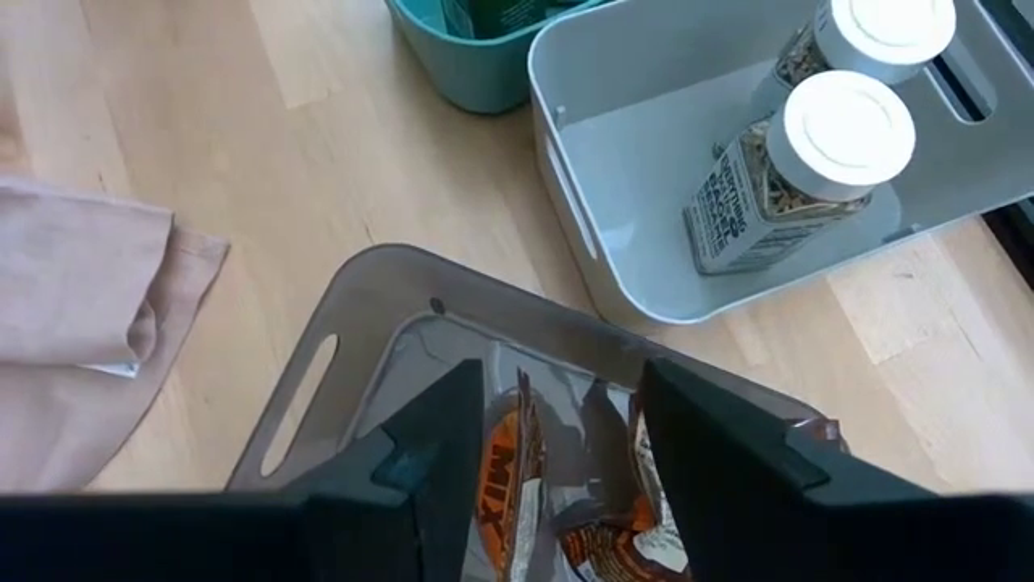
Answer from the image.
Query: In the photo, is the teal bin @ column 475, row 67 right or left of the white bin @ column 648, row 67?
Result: Left
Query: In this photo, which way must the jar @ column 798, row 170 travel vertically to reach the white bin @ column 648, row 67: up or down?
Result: Up
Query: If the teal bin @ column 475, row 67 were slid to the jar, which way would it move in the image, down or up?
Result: Down
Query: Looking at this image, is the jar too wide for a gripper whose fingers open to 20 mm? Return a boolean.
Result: True
